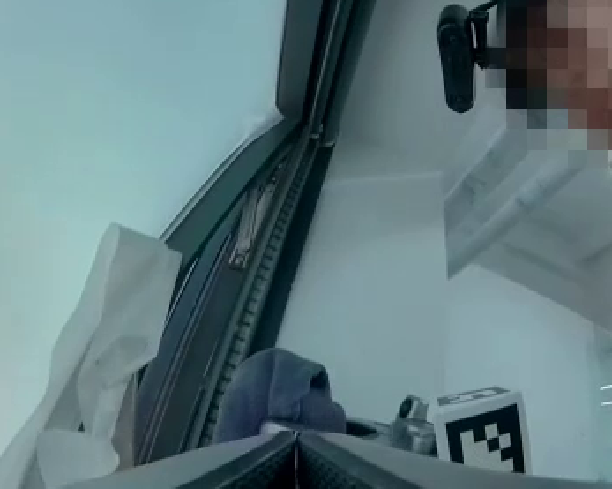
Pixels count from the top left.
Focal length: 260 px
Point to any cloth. column 276, row 394
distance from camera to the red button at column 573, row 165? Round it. I don't see the red button anywhere in the frame.
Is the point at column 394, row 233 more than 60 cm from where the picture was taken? nope
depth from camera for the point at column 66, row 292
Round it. Roughly 18 cm from the viewpoint.
